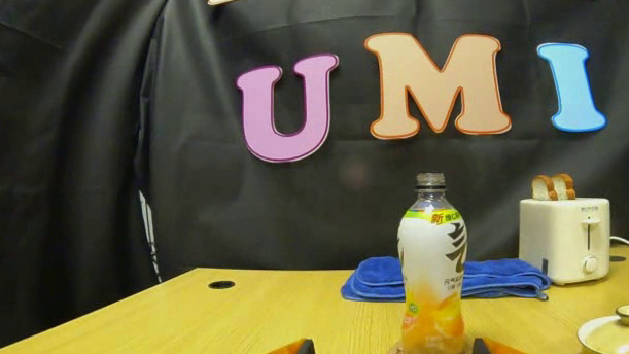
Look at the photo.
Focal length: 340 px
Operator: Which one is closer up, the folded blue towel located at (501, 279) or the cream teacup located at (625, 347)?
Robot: cream teacup
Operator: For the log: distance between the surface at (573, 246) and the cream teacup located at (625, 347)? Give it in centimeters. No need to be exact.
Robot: 33
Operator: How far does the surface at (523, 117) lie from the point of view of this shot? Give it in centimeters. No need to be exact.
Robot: 69
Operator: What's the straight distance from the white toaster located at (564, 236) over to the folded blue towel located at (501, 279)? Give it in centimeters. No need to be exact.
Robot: 13
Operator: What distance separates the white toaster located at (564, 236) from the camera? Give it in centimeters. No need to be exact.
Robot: 40
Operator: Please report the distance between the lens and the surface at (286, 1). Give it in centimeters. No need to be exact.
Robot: 87
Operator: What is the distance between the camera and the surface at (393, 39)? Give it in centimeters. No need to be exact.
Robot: 77
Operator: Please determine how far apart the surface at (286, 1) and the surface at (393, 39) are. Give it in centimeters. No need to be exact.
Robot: 37
